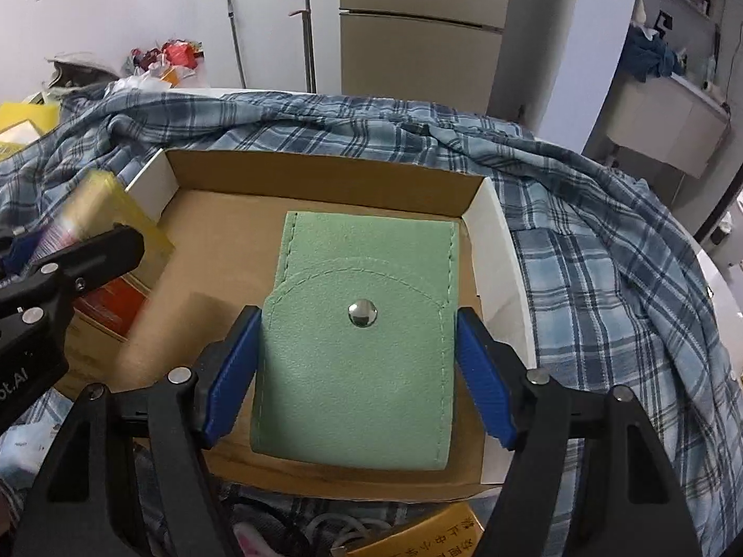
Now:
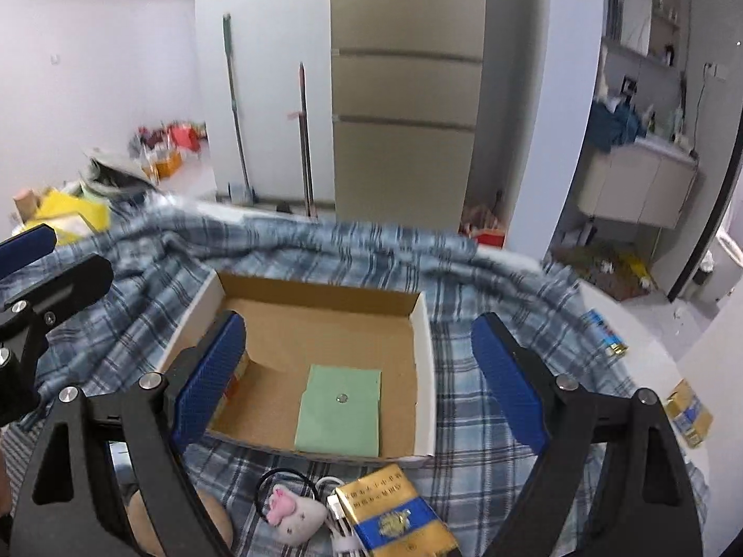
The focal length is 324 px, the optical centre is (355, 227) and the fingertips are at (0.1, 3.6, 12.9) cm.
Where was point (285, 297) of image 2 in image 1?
[269, 185]
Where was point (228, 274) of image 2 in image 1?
[181, 151]
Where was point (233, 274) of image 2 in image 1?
[189, 151]
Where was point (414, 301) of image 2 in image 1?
[473, 189]
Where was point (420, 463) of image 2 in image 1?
[495, 496]
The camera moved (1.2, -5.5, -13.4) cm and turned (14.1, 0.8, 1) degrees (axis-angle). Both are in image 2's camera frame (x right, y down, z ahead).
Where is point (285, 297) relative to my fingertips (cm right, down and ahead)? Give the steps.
Same point in image 1: (269, 185)
Lens distortion: too large to triangulate
Depth by eye: about 35.8 cm
Right of the camera: about -8.0 cm
Down from the camera: about 8.0 cm
Offset = (right, down, depth) - fingertips = (-8.0, 8.0, 35.8) - (0.1, 3.6, 12.9) = (-8.1, 4.4, 22.9) cm
Would the fingertips close on that exact spot? no
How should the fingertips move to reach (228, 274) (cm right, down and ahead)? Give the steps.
Same point in image 1: (181, 151)
Lens distortion: too large to triangulate
Depth by eye: about 34.9 cm
Right of the camera: about -14.6 cm
Down from the camera: about 5.5 cm
Offset = (right, down, depth) - fingertips = (-14.6, 5.5, 34.9) - (0.1, 3.6, 12.9) = (-14.7, 1.9, 22.0) cm
Would the fingertips close on that exact spot? no
